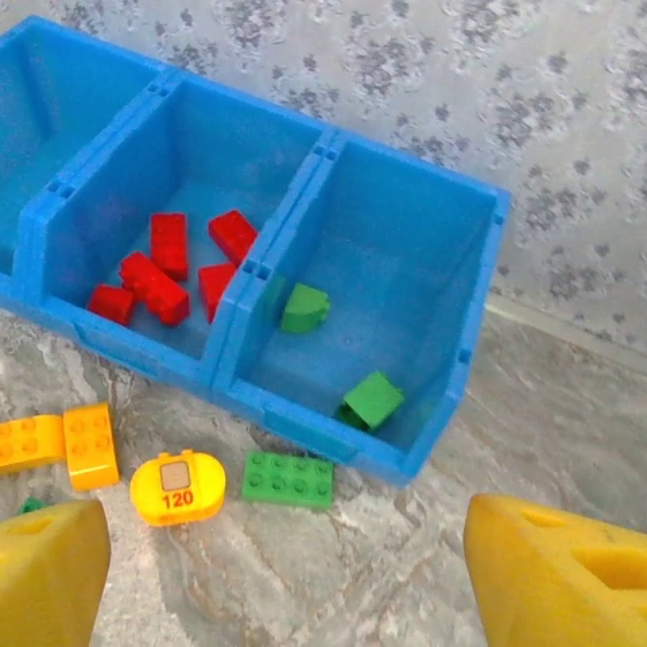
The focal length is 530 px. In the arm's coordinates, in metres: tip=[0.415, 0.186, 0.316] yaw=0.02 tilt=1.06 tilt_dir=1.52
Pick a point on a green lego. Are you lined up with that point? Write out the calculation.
Green lego: at (282, 479)
Spot straight below the gripper: (229, 644)
Gap right in the picture: about 0.033 m
Gap up in the picture: about 0.101 m
Picture right, in the arm's axes = (cos(yaw), sin(yaw)) = (cos(0.02), sin(0.02)) = (1.000, 0.020)
Picture up, in the arm's axes = (-sin(yaw), cos(yaw)) = (-0.020, 1.000)
Move = gap right * picture right + gap up * picture up = 0.033 * (1.000, 0.020) + 0.101 * (-0.020, 1.000) = (0.031, 0.102) m
Target = tip + move = (0.415, 0.186) + (0.031, 0.102) = (0.446, 0.288) m
Distance to move = sqrt(0.031^2 + 0.102^2) = 0.107 m
Lined up (within 0.02 m)? 0.107 >= 0.02, so no
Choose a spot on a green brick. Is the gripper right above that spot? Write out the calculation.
Green brick: at (365, 407)
Spot straight below the gripper: (229, 644)
Gap right in the picture: about 0.094 m
Gap up in the picture: about 0.150 m
Picture right, in the arm's axes = (cos(yaw), sin(yaw)) = (cos(0.02), sin(0.02)) = (1.000, 0.020)
Picture up, in the arm's axes = (-sin(yaw), cos(yaw)) = (-0.020, 1.000)
Move = gap right * picture right + gap up * picture up = 0.094 * (1.000, 0.020) + 0.150 * (-0.020, 1.000) = (0.091, 0.152) m
Target = tip + move = (0.415, 0.186) + (0.091, 0.152) = (0.506, 0.338) m
Distance to move = sqrt(0.091^2 + 0.152^2) = 0.177 m
Lined up (within 0.02 m)? 0.177 >= 0.02, so no
